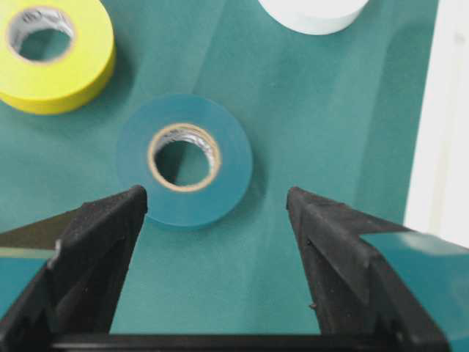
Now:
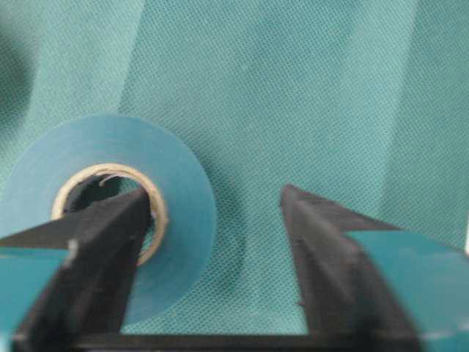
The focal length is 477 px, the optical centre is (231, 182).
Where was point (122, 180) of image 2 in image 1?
[186, 143]
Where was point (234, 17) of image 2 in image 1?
[266, 53]
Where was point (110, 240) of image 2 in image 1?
on the gripper
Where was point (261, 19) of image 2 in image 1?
[284, 56]
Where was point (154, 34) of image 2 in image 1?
[215, 56]
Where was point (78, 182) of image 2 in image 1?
[164, 133]
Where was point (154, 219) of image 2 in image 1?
[212, 161]
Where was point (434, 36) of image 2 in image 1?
[395, 79]
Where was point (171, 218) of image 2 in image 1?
[222, 162]
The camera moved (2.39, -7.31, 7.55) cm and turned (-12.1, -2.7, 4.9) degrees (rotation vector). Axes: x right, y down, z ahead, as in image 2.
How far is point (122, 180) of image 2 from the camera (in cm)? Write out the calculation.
Match in image 1: (186, 143)
Lens distortion: small
Corrected for the turn = (186, 143) rotated by (12.1, 2.7, -4.9) degrees = (200, 42)
Shift in y = 42 - 180 = -138 px
Pixels from centre = 42 - 182 = -140 px
Depth = (focal length * move down - pixels from centre * move ahead) / shift = (477 * (-7.31) - (-140) * 7.55) / (-138) = (-3486.87 - (-1057)) / (-138) = -2429.87 / (-138) = 17.6 cm
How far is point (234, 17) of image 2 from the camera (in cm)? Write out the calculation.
Match in image 1: (266, 53)
Lens distortion: small
Corrected for the turn = (266, 53) rotated by (12.1, 2.7, -4.9) degrees = (276, -68)
Shift in y = -68 - 17 = -85 px
Pixels from centre = -68 - 182 = -250 px
Depth = (focal length * move down - pixels from centre * move ahead) / shift = (477 * (-7.31) - (-250) * 7.55) / (-85) = (-3486.87 - (-1887.5)) / (-85) = -1599.37 / (-85) = 18.8 cm
